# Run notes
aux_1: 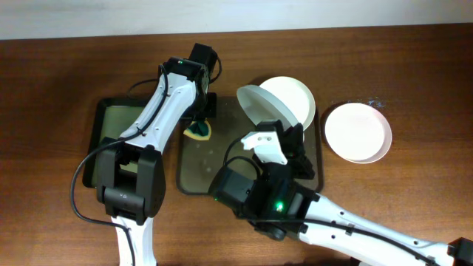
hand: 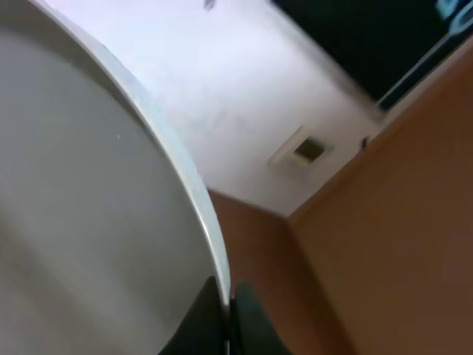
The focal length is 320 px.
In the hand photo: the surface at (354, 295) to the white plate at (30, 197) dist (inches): 29.4
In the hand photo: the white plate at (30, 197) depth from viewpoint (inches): 5.0
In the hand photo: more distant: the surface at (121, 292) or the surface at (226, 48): surface at (226, 48)
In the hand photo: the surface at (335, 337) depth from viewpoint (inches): 26.7
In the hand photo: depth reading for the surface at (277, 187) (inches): 34.1
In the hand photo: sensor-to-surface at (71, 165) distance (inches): 4.5
